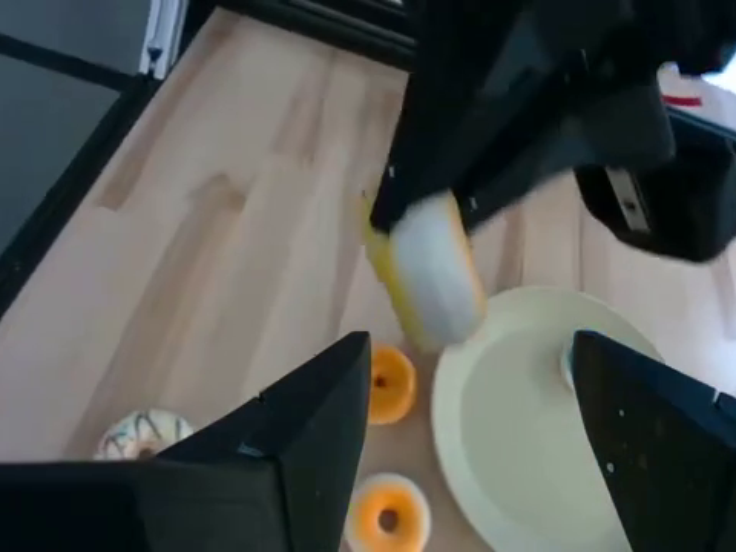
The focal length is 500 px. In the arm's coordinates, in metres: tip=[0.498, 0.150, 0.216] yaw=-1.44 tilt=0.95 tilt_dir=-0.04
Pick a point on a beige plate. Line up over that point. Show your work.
Beige plate: at (523, 402)
Where the gripper would land: (368, 497)
Offset right in the picture: about 0.104 m
Offset up in the picture: about 0.068 m
Picture right, in the arm's axes = (cos(yaw), sin(yaw)) = (cos(-1.44), sin(-1.44)) = (0.130, -0.991)
Picture up, in the arm's axes = (-sin(yaw), cos(yaw)) = (0.991, 0.130)
Move = offset right * picture right + offset up * picture up = 0.104 * (0.130, -0.991) + 0.068 * (0.991, 0.130) = (0.081, -0.094) m
Goal = tip + move = (0.498, 0.150) + (0.081, -0.094) = (0.579, 0.056) m
Length of the move = sqrt(0.081^2 + (-0.094)^2) = 0.124 m
Already lined up (within 0.02 m)? 0.124 >= 0.02, so no
